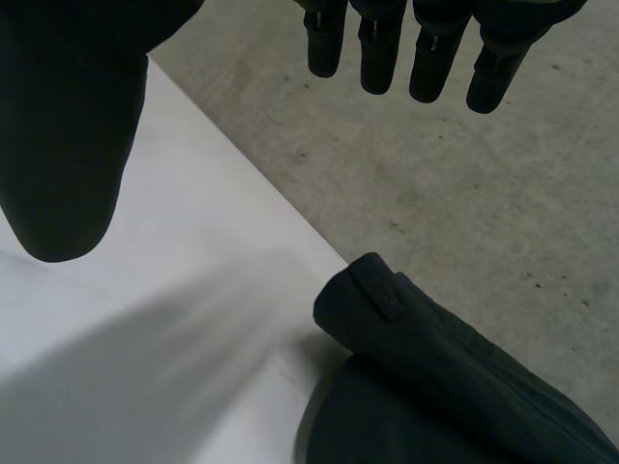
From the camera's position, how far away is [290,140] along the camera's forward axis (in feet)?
2.238

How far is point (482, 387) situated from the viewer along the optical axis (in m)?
0.227

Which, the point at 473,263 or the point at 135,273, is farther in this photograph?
the point at 473,263

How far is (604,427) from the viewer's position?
0.629 meters

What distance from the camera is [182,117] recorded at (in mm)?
599

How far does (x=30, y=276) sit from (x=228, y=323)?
145 mm

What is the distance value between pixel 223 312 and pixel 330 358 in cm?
13.5

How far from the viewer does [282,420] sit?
27.8cm

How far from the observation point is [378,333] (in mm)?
263

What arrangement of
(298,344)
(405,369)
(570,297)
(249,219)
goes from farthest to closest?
(570,297)
(249,219)
(298,344)
(405,369)

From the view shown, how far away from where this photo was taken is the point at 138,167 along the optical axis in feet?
1.259

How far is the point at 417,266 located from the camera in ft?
2.179

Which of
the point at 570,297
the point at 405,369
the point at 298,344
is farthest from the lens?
the point at 570,297

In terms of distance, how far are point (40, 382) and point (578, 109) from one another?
70.5 cm

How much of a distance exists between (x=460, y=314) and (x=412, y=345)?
459mm

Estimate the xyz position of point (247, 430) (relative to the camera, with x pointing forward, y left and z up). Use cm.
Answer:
(24.8, 3.9, -13.2)

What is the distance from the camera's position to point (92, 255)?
0.258 m

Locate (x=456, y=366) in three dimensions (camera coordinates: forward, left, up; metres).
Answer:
(0.236, -0.093, -0.086)

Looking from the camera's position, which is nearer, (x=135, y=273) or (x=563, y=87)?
(x=135, y=273)

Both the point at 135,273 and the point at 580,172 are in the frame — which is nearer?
the point at 135,273

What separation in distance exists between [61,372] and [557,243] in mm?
668

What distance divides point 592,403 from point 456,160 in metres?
0.464

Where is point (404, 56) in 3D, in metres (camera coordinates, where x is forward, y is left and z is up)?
(0.611, -0.159, 0.278)
